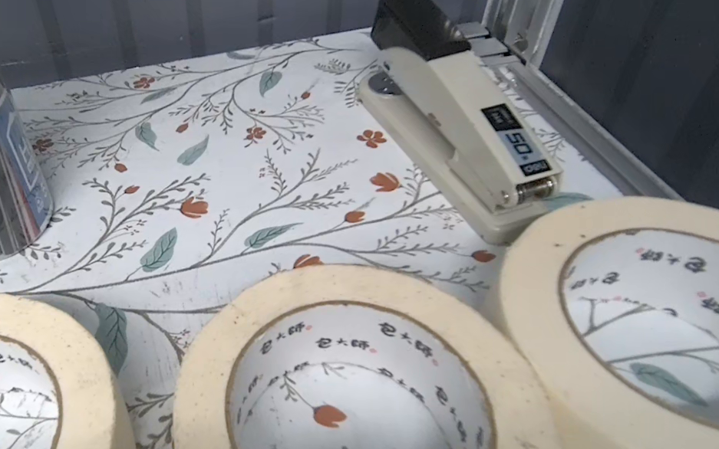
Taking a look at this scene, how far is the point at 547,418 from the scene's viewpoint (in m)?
0.18

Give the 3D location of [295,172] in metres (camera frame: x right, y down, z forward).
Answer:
(-0.041, -0.029, 0.316)

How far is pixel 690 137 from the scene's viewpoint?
1.161ft

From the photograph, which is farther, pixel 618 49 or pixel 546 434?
pixel 618 49

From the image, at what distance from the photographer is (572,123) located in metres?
0.41

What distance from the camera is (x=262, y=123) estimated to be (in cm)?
35.1

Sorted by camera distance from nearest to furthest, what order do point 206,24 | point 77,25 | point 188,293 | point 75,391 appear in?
1. point 75,391
2. point 188,293
3. point 77,25
4. point 206,24

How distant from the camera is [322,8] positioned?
454 millimetres

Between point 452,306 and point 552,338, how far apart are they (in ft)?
0.11

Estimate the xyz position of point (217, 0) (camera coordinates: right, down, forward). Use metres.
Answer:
(-0.117, -0.170, 0.420)

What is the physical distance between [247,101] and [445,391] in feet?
0.81

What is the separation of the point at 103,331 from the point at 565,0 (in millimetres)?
376

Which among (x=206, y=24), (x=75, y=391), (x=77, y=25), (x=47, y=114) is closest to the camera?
(x=75, y=391)

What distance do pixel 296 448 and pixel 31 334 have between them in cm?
10.8

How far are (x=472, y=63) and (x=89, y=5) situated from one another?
286mm

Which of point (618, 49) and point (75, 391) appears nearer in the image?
point (75, 391)

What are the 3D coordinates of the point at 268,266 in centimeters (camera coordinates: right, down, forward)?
(-4.6, 1.9, 25.8)

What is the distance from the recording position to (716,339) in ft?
0.83

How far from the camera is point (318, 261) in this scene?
26.4cm

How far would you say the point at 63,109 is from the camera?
34.6 centimetres

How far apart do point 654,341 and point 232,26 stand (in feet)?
1.15

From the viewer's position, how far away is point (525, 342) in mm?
199

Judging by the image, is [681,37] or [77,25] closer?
[681,37]
